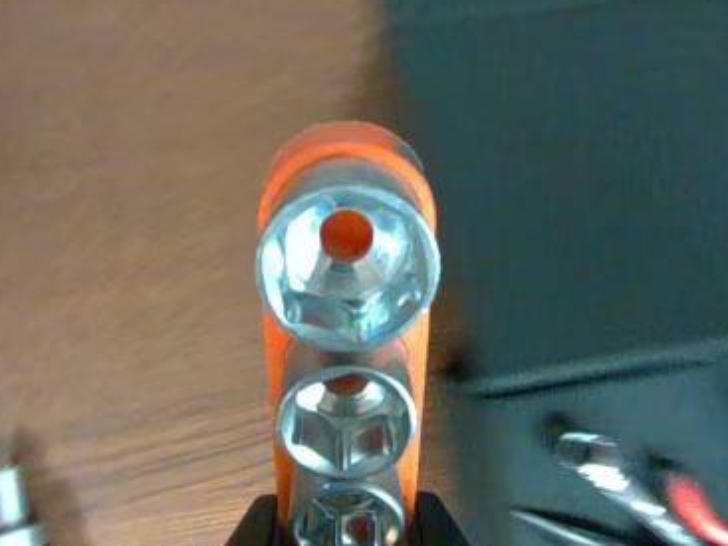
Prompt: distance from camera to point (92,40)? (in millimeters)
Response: 299

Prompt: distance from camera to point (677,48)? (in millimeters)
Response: 299

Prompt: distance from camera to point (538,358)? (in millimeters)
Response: 222

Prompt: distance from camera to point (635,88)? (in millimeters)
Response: 286

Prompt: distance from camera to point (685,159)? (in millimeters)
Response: 267

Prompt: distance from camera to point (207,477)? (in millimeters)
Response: 287

